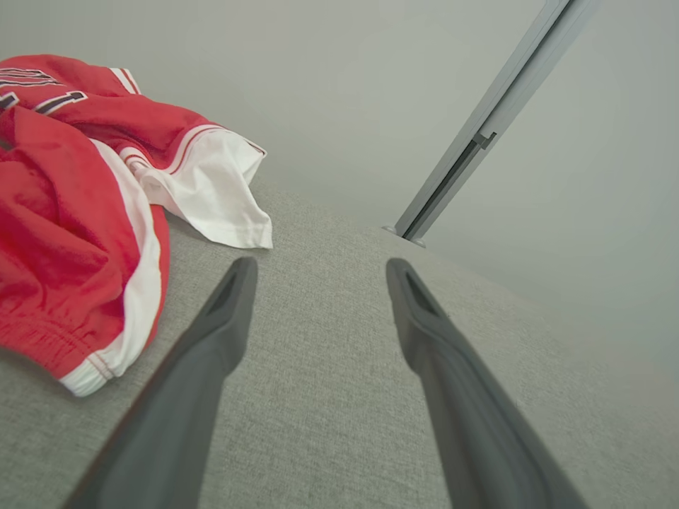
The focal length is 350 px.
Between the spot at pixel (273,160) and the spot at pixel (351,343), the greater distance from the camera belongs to the spot at pixel (273,160).
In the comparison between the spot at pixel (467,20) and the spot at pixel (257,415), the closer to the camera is the spot at pixel (257,415).
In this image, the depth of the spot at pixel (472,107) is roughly 0.619 m.
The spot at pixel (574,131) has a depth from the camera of 0.632 m.
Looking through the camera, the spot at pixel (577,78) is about 0.583 m away.
